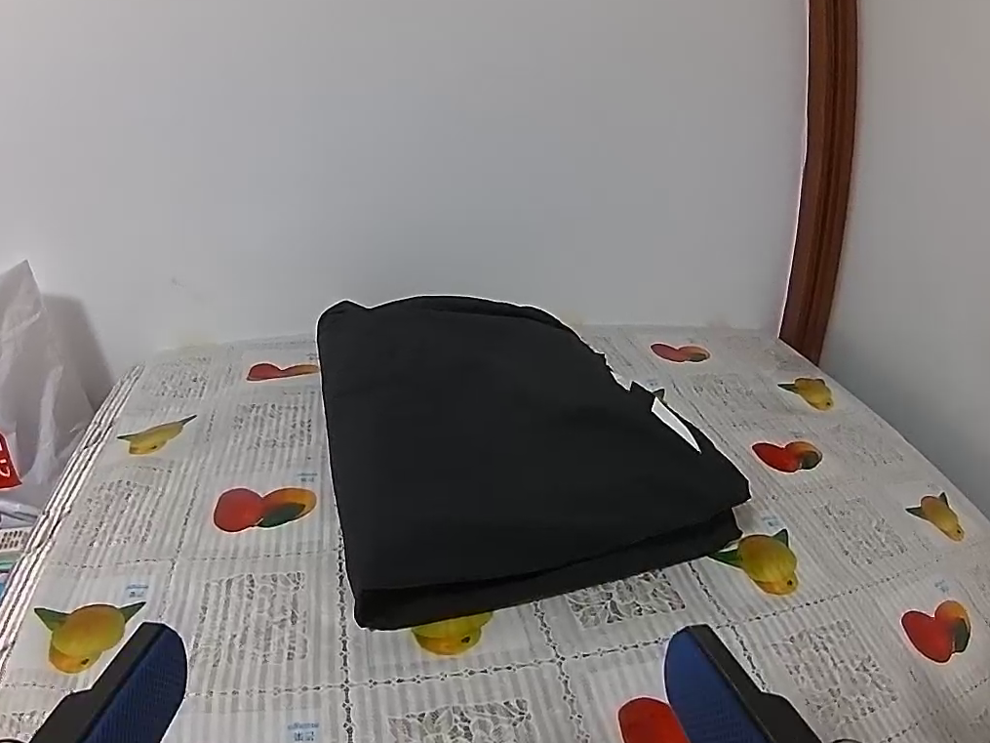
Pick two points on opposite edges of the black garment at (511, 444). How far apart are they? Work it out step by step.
Physical size ~ 27.1 cm
Endpoints: (331, 471), (683, 419)
Apparent size = sqrt((683 - 331)**2 + (471 - 419)**2) = 356 px
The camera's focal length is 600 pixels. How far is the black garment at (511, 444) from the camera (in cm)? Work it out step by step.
Depth = focal length * physical size / apparent size = 600 * 27.1 / 356 = 45.7 cm
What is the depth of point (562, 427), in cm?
44.5
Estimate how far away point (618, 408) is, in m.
0.448
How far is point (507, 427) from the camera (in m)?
0.450
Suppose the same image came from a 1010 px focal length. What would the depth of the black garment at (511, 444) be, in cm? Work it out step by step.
Depth = focal length * physical size / apparent size = 1010 * 27.1 / 356 = 76.9 cm
